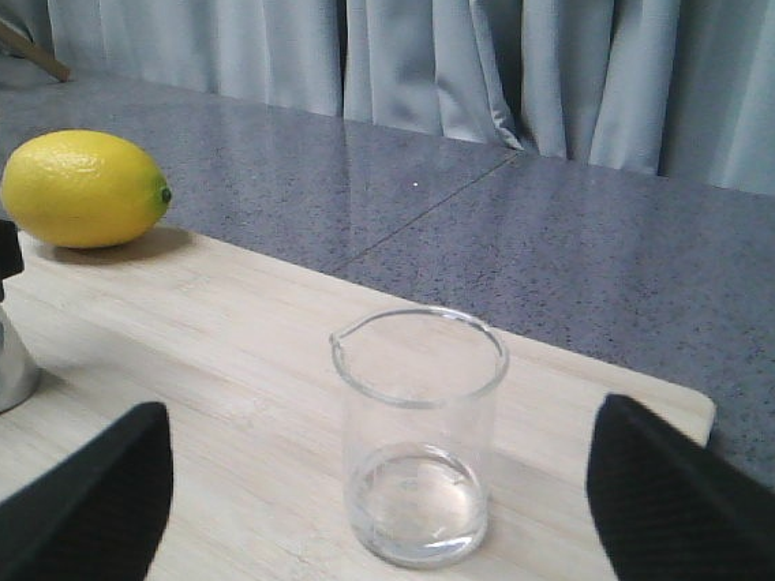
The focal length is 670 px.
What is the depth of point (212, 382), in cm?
26.7
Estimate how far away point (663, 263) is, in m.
0.410
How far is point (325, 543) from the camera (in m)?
0.197
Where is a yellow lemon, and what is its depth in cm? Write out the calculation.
Pixel: (82, 188)
Endpoints: (85, 130), (85, 248)
Size in pixels = 248 - 130 = 118 px
Real size ≈ 6.2 cm
Depth = focal length · real size / size in pixels = 670 · 6.2 / 118 = 35.2 cm
